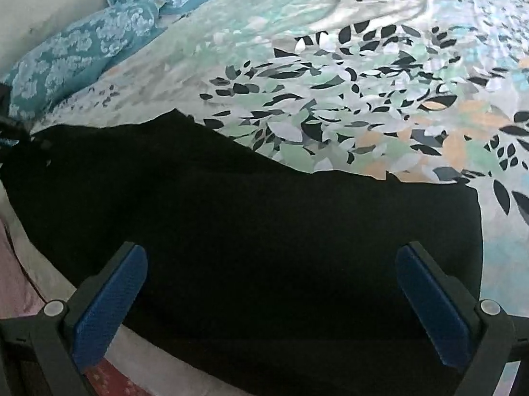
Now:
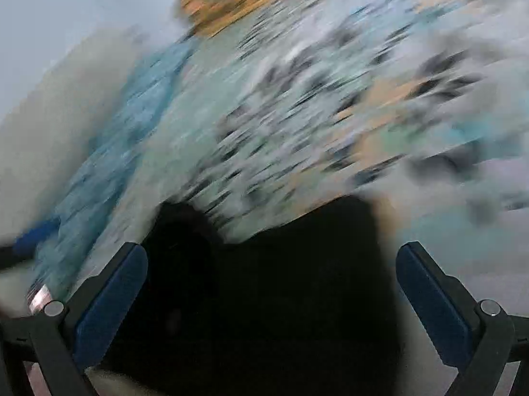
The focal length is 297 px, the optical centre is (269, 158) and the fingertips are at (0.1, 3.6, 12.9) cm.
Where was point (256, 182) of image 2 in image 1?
[316, 117]
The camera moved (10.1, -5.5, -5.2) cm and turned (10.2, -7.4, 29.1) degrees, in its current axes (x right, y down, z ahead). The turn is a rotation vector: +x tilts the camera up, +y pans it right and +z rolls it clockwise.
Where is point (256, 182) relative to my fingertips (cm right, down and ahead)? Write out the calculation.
Same point in image 1: (316, 117)
Lens distortion: small
With the camera's turn undone = (316, 117) rotated by (-10.2, 7.4, -29.1) degrees = (341, 140)
Shift in x = 341 − 256 = 85 px
Pixels from centre = 341 − 269 = 72 px
Depth = (focal length × move right − pixels from centre × move ahead) / shift = (297 × 10.1 − 72 × (-5.2)) / 85 = (2999.7 − (-374.4)) / 85 = 3374.1 / 85 = 39.7 cm
Right of the camera = (x − centre x) × depth / focal length = (256 − 269) × 39.7 / 297 = -1.7 cm
Down from the camera = (y − centre y) × depth / focal length = (182 − 158) × 39.7 / 297 = 3.2 cm
From the fingertips = (right, down, depth) − fingertips = (-1.7, 3.2, 39.7) − (0.1, 3.6, 12.9) = (-1.8, -0.4, 26.8) cm
Between the fingers? no
